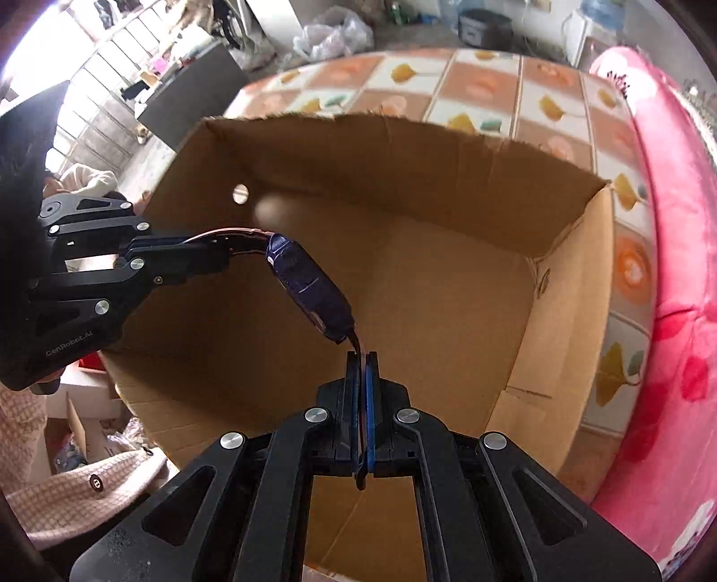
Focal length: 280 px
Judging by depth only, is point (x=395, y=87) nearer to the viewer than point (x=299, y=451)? No
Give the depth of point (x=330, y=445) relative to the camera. Roughly 7 cm
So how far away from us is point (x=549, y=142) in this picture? Roughly 20 cm
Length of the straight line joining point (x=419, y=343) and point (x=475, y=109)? Roughly 25 cm
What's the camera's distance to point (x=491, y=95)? Roughly 23 cm
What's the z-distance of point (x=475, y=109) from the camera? Roughly 23 cm
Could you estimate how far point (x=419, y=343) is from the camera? Roughly 22 cm
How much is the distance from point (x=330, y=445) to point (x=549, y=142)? Roughly 30 cm
